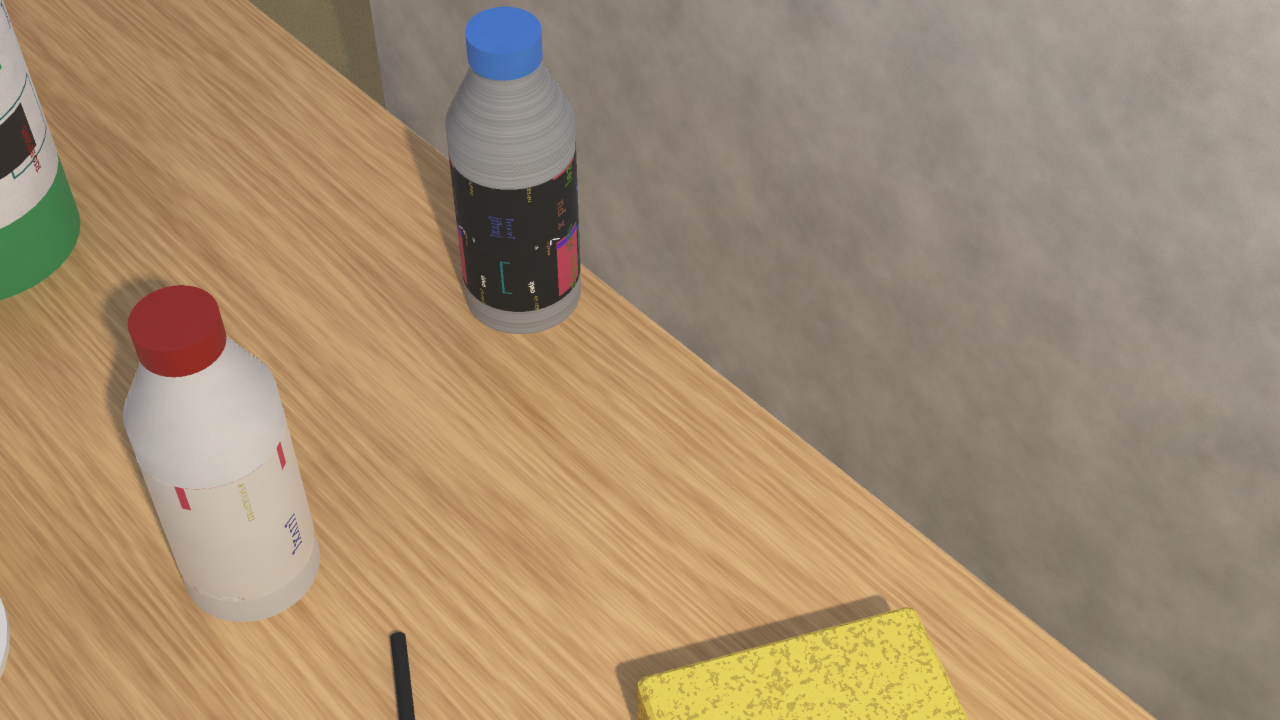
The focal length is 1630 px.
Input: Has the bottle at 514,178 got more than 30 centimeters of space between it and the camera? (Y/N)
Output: Y
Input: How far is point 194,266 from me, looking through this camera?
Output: Roughly 76.2 centimeters
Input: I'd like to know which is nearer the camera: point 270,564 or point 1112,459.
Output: Point 270,564
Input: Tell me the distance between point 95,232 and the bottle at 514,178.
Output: Roughly 23.8 centimeters
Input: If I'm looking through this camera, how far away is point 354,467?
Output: Roughly 68.6 centimeters
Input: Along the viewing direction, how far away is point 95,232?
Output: Roughly 77.7 centimeters
